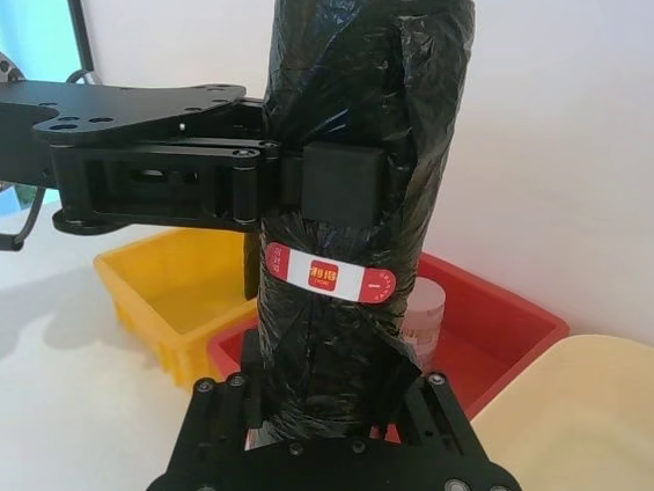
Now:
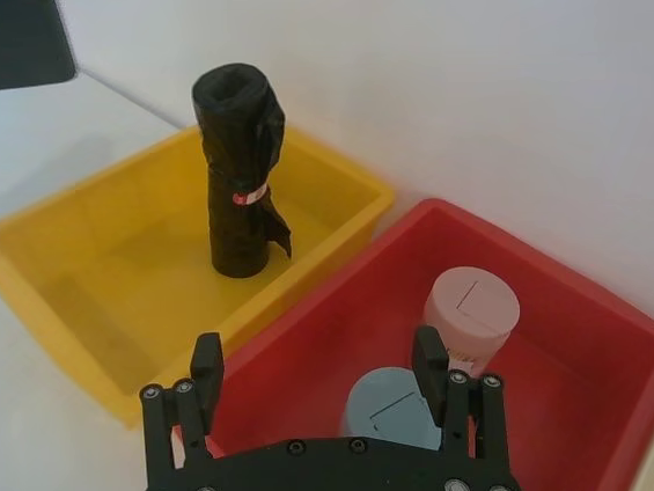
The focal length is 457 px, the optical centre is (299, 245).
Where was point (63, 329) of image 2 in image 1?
[145, 304]
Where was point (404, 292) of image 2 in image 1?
hidden
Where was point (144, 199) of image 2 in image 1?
[201, 252]
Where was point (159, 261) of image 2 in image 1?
[207, 294]
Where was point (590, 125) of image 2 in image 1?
[485, 183]
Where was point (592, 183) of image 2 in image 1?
[496, 222]
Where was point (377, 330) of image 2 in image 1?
hidden
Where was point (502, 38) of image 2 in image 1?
hidden
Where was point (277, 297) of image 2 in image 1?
hidden
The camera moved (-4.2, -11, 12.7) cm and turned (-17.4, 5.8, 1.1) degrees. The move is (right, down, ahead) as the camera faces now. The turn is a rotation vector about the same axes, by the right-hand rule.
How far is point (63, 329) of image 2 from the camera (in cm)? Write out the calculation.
Match in image 1: (145, 304)
Lens distortion: small
Corrected for the turn = (145, 304) rotated by (17.4, -5.8, -1.1) degrees = (90, 167)
Shift in y = 167 - 329 = -162 px
Pixels from centre = 167 - 245 = -78 px
Depth = (focal length × move down - pixels from centre × move ahead) / shift = (457 × (-11) - (-78) × 12.7) / (-162) = (-5027 - (-990.6)) / (-162) = -4036.4 / (-162) = 24.9 cm
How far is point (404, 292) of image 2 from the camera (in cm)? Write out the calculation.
Match in image 1: hidden, so can't triangulate
Estimated depth ≈ 34.7 cm
